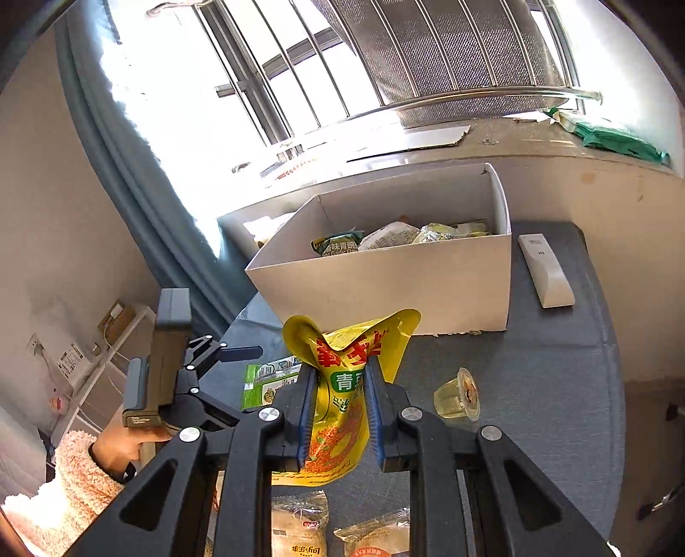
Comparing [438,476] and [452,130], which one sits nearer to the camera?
[438,476]

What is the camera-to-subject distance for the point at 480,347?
0.242m

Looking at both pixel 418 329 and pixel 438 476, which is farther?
pixel 418 329

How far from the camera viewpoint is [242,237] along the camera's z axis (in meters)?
0.716

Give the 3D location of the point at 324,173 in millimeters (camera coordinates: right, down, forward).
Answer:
(-29, -284, 563)

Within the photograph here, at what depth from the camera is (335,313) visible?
306 mm

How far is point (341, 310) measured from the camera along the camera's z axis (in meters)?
0.298

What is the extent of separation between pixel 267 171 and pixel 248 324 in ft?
2.558

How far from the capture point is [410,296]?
25.0 centimetres

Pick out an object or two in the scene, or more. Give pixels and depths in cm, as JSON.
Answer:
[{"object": "yellow pouch", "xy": [343, 386], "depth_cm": 10.8}, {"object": "white box", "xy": [385, 283], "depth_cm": 24.8}]

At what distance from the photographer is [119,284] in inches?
32.40

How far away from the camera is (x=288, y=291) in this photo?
0.998 ft

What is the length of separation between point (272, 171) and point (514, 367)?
1.058m

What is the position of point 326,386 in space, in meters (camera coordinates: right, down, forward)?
(-0.005, 0.038, 0.109)

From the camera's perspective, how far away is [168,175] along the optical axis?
519 millimetres

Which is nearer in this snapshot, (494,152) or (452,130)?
(494,152)

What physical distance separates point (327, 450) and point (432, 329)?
20.1cm

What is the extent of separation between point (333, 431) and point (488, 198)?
37.2 centimetres
